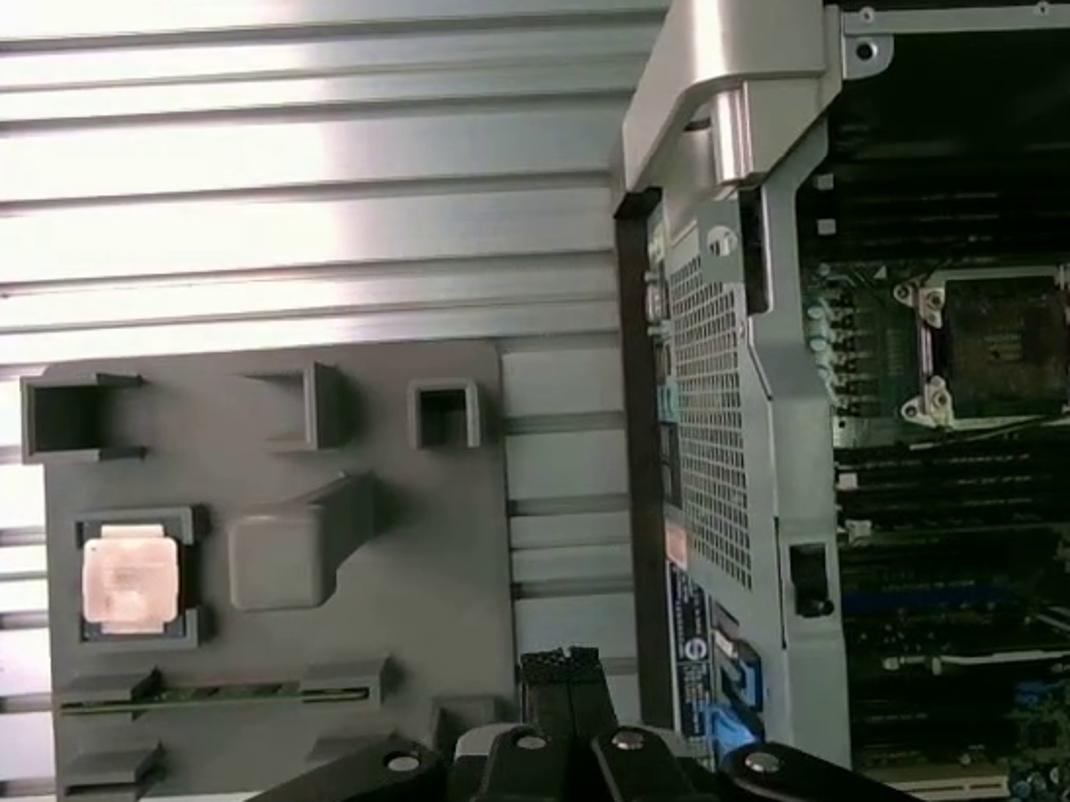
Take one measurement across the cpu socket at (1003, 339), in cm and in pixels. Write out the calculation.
Physical size ≈ 7.3 cm
Opposite edges: (999, 269), (1008, 424)
Size in the image = √((1008 - 999)² + (424 - 269)²) = 155 px
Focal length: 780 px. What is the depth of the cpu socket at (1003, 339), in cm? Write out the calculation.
Depth = focal length × physical size / size in the image = 780 × 7.3 / 155 = 36.7 cm
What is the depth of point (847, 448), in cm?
35.9
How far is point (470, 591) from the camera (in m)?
0.37
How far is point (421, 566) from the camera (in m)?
0.37
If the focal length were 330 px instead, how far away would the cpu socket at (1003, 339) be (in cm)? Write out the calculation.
Depth = focal length × physical size / size in the image = 330 × 7.3 / 155 = 15.5 cm
